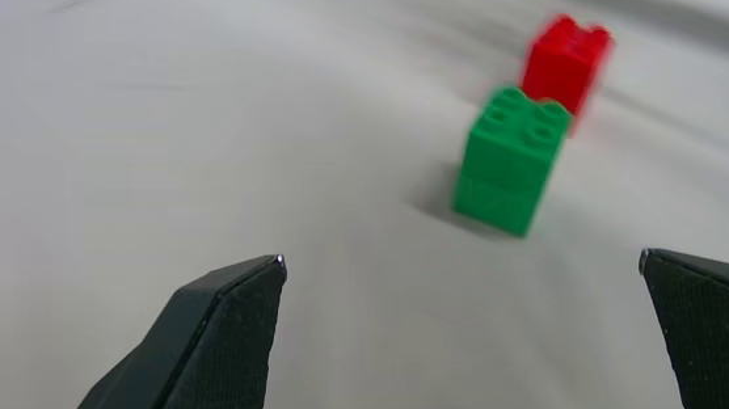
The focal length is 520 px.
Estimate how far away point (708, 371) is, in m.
0.08
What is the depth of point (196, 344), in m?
0.07
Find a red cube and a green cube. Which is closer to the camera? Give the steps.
Red cube: pixel (569, 53), depth ≈ 20.7 cm
Green cube: pixel (514, 144), depth ≈ 17.1 cm
Comparison: 17.1 < 20.7
Answer: green cube
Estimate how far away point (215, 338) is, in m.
0.07
